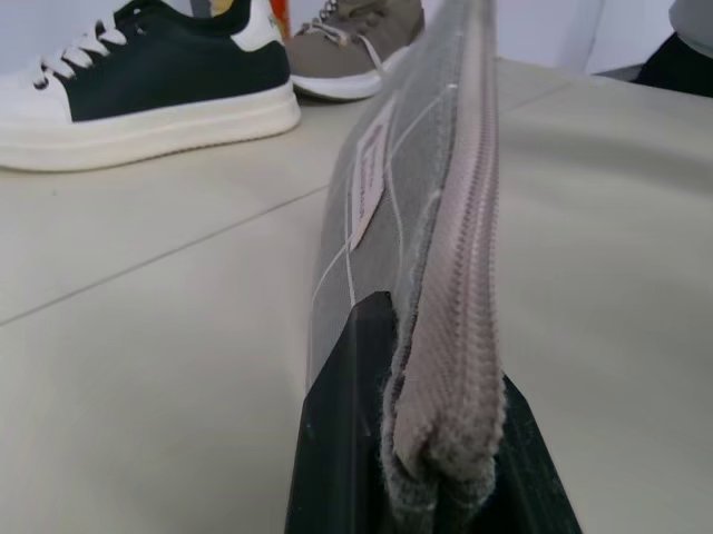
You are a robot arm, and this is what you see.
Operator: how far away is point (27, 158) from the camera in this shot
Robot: ~32.6 cm
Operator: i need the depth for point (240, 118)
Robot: ~37.5 cm
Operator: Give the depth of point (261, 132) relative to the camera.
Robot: ~39.0 cm
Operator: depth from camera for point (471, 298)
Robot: ~6.4 cm
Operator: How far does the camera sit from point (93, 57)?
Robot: ~32.3 cm
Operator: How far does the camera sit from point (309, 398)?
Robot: ~6.8 cm
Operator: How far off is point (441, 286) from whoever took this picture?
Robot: ~6.6 cm
